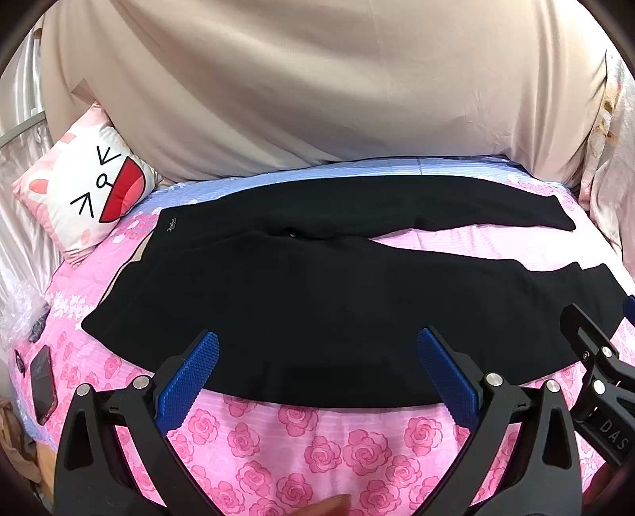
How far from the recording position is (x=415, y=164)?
49.2 centimetres

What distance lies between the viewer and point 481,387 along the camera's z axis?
0.198ft

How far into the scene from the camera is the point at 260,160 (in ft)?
1.699

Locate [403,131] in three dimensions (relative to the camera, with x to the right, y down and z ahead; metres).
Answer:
(0.173, -0.248, 0.411)

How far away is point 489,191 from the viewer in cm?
37.5

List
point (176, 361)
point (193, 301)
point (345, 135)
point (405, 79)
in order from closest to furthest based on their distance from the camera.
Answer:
point (176, 361), point (193, 301), point (405, 79), point (345, 135)

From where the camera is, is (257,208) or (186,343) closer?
(186,343)

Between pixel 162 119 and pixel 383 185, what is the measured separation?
51.0 cm

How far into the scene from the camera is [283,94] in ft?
1.176

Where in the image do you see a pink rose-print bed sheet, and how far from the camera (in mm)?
(302, 448), 154 mm

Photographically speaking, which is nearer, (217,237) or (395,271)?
(395,271)

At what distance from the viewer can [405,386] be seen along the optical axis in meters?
0.180

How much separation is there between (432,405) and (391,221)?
240 mm

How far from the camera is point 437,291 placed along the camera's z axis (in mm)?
246

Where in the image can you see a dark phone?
(41, 384)

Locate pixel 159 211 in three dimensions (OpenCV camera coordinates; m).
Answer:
(-0.387, -0.117, 0.510)

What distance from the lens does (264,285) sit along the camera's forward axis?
279 millimetres

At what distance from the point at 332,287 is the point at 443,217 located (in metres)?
0.213

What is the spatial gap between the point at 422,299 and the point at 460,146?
409 millimetres

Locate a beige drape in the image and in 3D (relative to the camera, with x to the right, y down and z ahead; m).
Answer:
(318, 99), at (0.004, -0.279, 0.364)

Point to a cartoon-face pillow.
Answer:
(87, 190)
